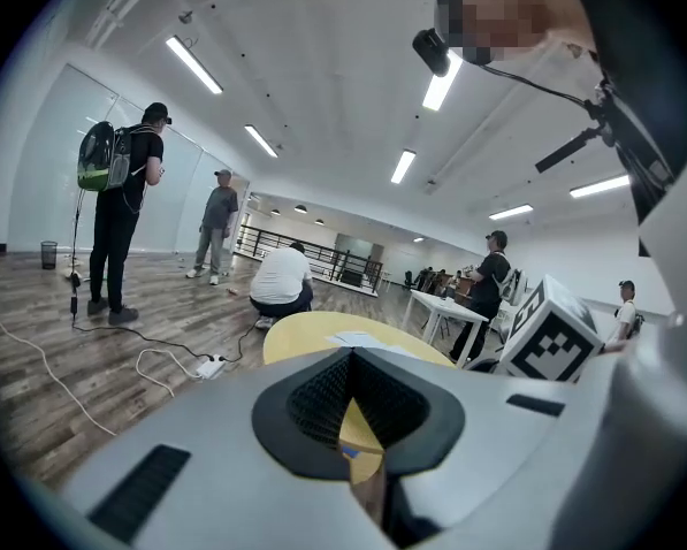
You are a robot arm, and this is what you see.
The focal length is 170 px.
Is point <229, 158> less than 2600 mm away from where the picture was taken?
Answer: No.
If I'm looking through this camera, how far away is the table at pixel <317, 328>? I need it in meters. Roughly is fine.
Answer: 0.52 m.
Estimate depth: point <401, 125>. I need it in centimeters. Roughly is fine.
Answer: 259 cm.
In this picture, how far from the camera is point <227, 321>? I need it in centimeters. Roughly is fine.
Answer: 157 cm.
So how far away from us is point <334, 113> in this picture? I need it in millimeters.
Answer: 2748 mm.
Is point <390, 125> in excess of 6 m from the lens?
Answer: No.
